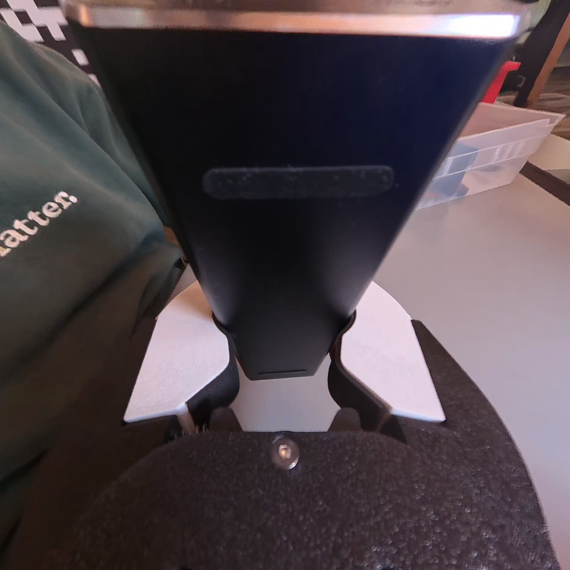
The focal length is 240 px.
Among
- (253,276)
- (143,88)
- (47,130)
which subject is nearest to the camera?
(143,88)

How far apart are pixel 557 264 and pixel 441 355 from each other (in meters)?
0.34

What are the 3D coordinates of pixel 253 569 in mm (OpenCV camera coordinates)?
(-5, 43, 36)

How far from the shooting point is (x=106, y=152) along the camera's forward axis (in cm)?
28.4

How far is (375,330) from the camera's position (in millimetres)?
86

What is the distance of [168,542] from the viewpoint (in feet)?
0.13

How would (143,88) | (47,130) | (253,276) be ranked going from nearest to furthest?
(143,88)
(253,276)
(47,130)

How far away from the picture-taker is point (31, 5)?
16.67 inches

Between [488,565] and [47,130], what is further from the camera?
[47,130]

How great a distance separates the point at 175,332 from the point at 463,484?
0.09 metres

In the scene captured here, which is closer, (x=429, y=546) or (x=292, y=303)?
(x=429, y=546)

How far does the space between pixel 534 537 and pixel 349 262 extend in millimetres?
61

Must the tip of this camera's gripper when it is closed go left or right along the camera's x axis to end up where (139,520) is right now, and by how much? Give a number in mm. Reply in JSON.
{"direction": "left", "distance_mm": 24}

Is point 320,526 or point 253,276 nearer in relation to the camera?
point 320,526

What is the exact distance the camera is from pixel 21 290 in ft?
0.58

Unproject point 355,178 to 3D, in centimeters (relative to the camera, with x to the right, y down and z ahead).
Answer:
(1.3, -2.0, 4.4)

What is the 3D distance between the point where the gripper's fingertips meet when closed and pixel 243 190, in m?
0.10

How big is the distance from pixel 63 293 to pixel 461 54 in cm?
26.9

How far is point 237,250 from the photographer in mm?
56

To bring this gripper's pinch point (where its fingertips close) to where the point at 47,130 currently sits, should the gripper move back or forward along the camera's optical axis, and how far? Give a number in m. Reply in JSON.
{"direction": "forward", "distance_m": 0.079}

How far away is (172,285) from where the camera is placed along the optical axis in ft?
1.00

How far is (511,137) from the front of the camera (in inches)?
13.44

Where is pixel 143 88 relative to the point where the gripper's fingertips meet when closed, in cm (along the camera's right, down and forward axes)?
(-1.9, -1.8, -11.2)

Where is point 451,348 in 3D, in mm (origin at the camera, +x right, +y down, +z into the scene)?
(150, 58, 216)

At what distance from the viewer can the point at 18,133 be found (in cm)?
20.2
